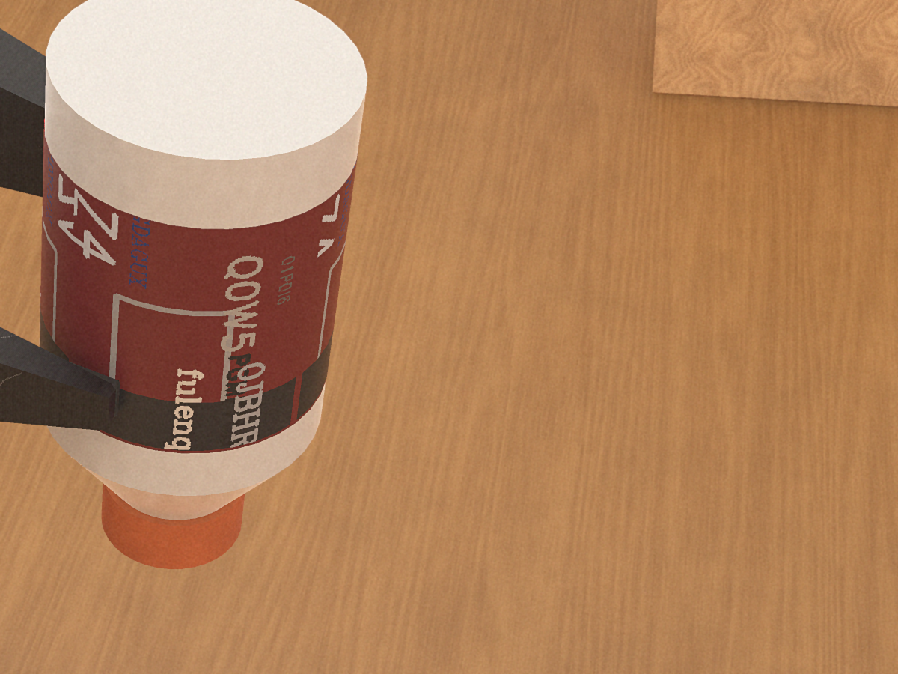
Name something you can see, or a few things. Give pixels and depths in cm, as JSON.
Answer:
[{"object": "bottle", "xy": [195, 249], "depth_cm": 37.3}]

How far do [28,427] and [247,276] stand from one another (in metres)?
1.244

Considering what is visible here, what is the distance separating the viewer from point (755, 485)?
5.023ft

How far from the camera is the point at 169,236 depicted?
37.1 centimetres

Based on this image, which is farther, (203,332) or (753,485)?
(753,485)

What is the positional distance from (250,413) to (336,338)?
1267 mm

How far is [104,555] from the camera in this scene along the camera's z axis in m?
1.483

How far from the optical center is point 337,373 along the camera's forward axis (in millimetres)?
1636

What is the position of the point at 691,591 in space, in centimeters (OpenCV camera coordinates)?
(16.5, 17.3, 144.9)

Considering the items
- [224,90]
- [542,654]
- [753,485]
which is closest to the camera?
[224,90]

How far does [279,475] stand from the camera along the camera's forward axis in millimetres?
1546

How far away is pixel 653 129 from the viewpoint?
1.897m

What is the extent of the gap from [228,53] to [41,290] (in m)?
0.061

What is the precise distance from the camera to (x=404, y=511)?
4.969 ft

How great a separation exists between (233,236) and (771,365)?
1.297 metres

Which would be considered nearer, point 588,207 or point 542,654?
point 542,654

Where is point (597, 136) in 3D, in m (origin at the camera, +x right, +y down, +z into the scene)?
(0.132, -0.178, 1.890)

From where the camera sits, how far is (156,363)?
1.282 feet
